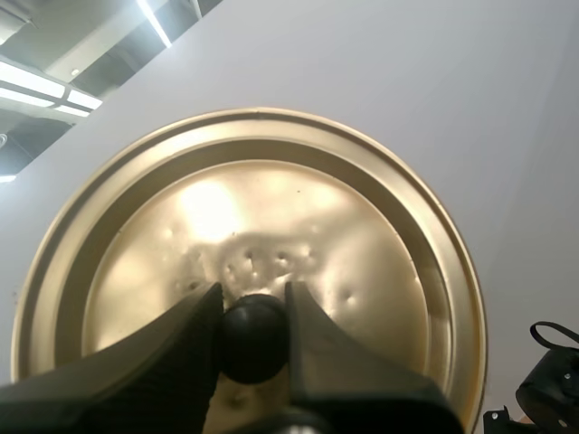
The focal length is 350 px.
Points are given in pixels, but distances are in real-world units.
the spot at pixel (555, 393) to the spot at pixel (369, 33) straight line	41cm
the spot at pixel (18, 240) observed depth	41cm
closest between the spot at pixel (536, 308) and the spot at pixel (282, 102)	the spot at pixel (282, 102)
distance camera to the spot at pixel (555, 393)	27cm
depth to the spot at pixel (486, 142)	49cm
dist the spot at pixel (536, 308) to the spot at pixel (18, 240)	74cm
distance from camera to the spot at pixel (458, 89)	47cm
